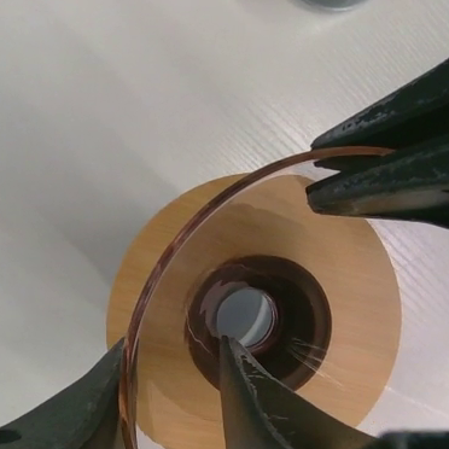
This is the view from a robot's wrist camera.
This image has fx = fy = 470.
Input: Please say if the brown paper coffee filter @ <269, 220> is on the left or right of the tool.
Output: right
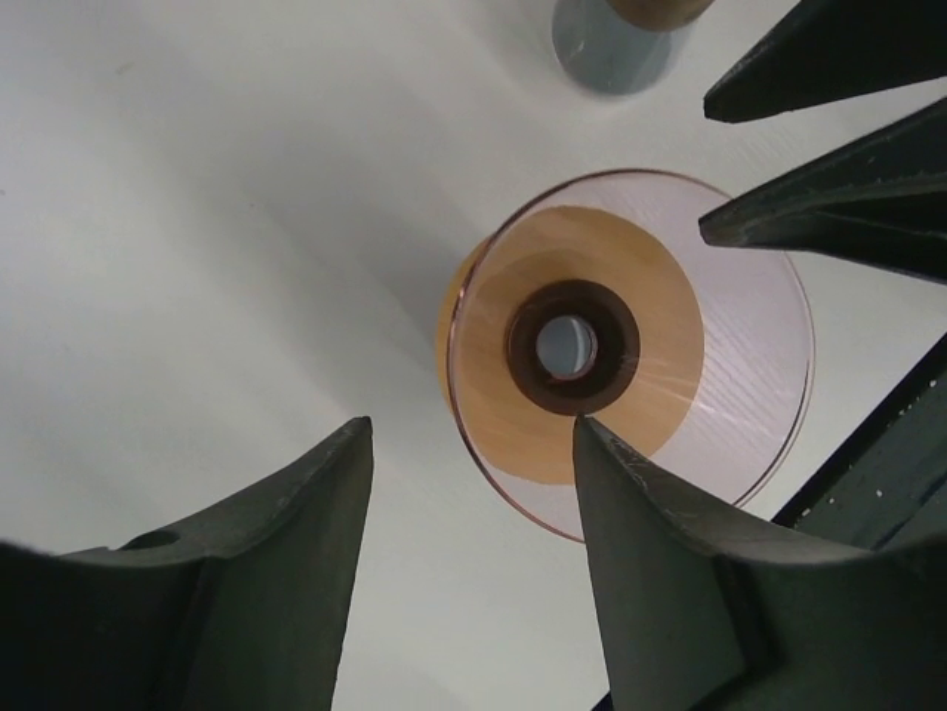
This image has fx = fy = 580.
Input: Please say if the brown filter @ <666, 21> is on the left or right of the tool.
Output: right
